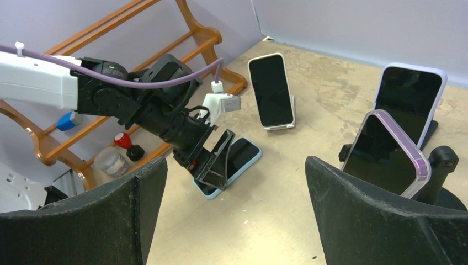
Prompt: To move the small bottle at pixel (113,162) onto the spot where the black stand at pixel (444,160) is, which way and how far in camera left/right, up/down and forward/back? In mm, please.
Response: right: 502 mm / up: 37 mm / back: 334 mm

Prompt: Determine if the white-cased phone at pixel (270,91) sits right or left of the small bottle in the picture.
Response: right

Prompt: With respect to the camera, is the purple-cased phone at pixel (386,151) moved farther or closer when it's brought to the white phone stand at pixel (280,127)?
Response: farther

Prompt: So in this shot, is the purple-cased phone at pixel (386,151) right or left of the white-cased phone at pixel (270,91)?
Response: right

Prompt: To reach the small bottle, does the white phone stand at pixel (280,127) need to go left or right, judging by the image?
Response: left

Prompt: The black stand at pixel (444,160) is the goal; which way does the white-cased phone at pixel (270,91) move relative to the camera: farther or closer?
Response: closer

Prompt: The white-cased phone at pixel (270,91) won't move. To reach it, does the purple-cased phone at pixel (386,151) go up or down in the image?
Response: up

